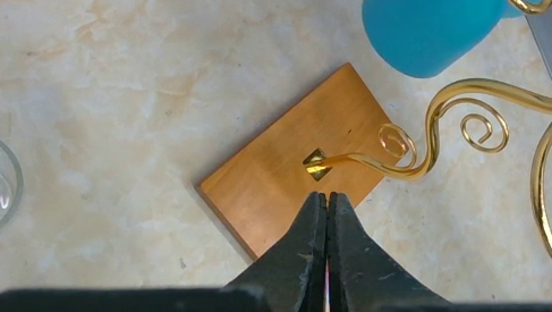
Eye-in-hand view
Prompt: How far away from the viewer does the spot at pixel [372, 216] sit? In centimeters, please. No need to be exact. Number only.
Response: 53

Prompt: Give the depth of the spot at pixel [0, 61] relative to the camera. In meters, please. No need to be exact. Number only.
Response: 0.41

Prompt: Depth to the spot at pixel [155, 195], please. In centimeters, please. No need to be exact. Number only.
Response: 44

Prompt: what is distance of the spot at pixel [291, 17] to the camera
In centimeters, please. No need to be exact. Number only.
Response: 52

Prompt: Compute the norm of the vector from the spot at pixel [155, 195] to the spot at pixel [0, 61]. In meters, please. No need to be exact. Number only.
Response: 0.16

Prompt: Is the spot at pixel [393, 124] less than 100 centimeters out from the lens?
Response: yes

